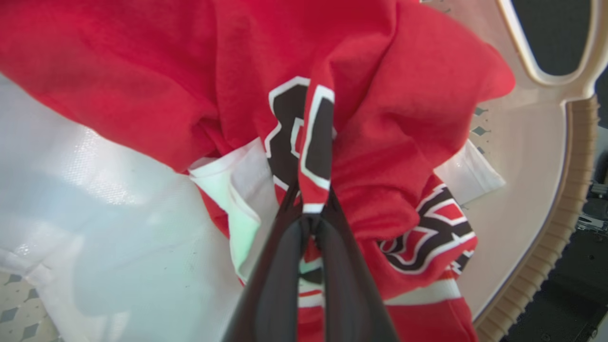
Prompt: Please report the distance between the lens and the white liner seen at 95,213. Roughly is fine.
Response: Estimated at 13 centimeters.

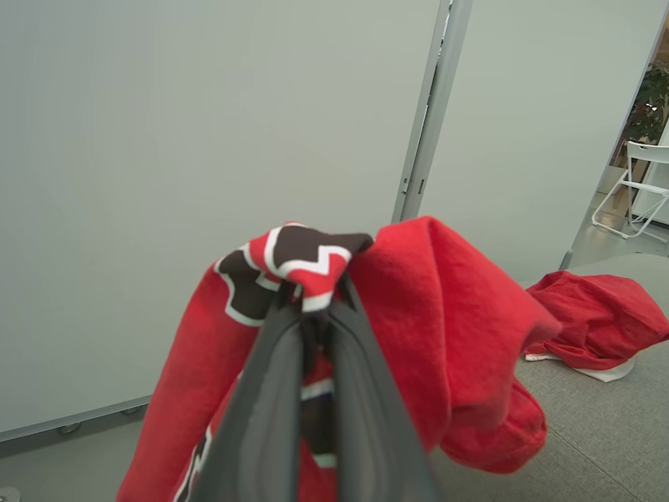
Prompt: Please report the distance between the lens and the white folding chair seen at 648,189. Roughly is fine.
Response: Estimated at 310 centimeters.

